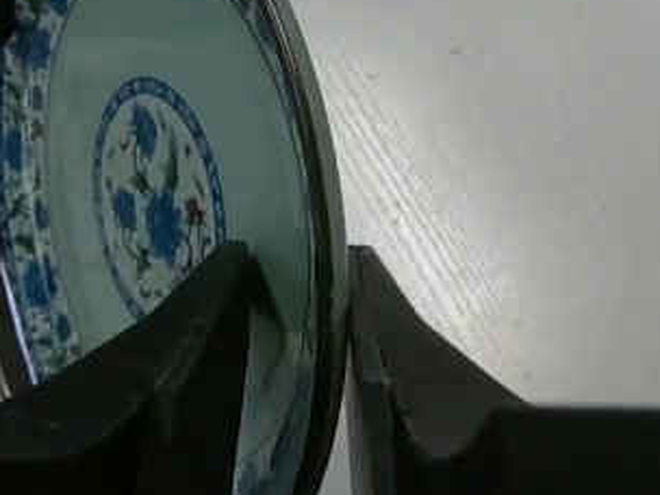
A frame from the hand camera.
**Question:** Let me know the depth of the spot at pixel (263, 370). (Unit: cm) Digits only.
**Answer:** 14.9

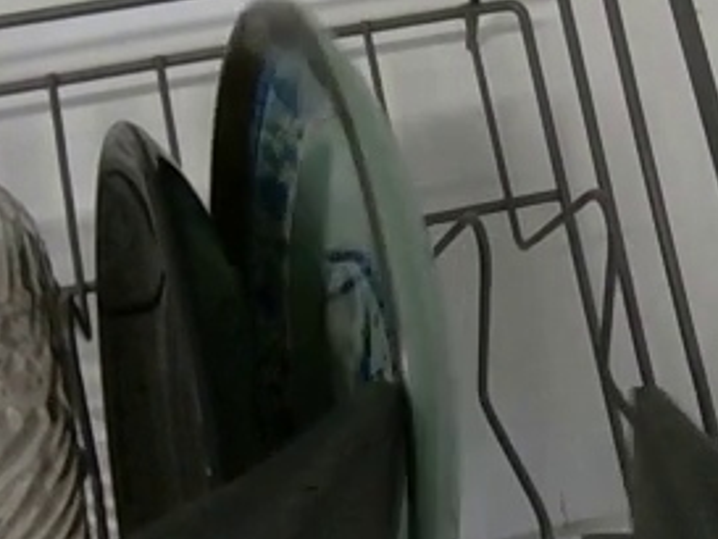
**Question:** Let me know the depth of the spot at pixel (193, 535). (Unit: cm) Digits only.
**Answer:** 9.4

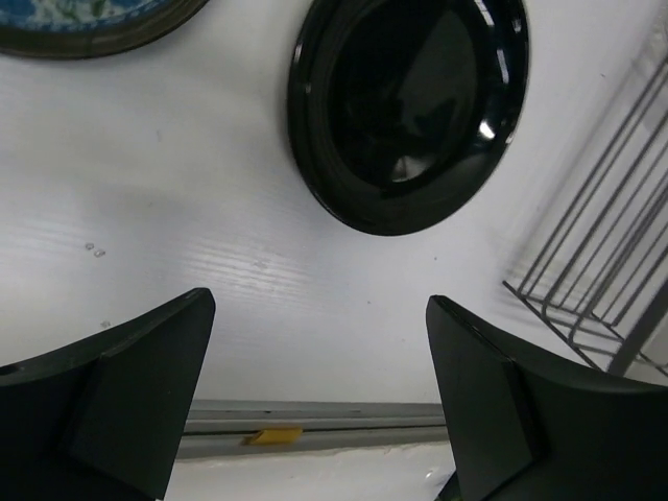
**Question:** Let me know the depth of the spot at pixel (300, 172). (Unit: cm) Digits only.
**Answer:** 21.3

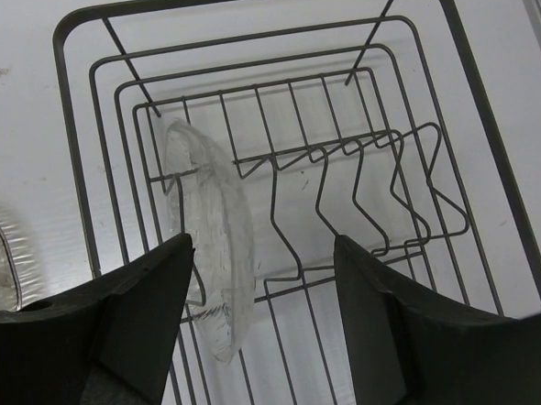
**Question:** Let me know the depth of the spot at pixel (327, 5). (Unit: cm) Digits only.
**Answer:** 34.6

